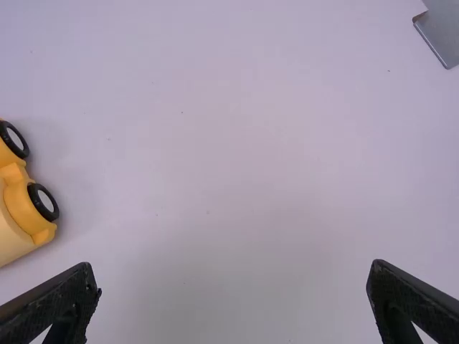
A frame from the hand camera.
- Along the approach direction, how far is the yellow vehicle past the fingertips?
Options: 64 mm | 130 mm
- 64 mm
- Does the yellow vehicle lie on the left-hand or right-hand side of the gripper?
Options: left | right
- left
